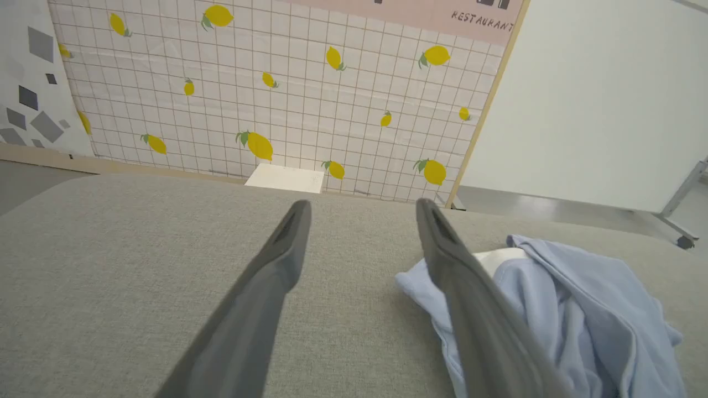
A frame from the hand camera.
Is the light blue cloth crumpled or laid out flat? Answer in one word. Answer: Crumpled
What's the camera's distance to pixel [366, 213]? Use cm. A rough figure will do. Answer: 38 cm, roughly.
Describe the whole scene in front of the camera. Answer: Two dark gripper fingers reach over a grey-brown textured surface, with a light blue cloth lying on the right. Behind it stands a white grid panel printed with yellow lemons, with a pinkish strip reading "RESTAURANT" along its top. A plain white board is on the right, and part of a white panel with grey squares shows on the left.
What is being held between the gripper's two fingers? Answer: Nothing, the gap is empty
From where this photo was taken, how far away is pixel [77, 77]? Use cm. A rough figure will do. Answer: Maybe 76 cm.
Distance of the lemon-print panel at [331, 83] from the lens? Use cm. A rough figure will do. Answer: It's 78 cm away.
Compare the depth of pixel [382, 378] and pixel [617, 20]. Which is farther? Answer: Farther: pixel [617, 20]
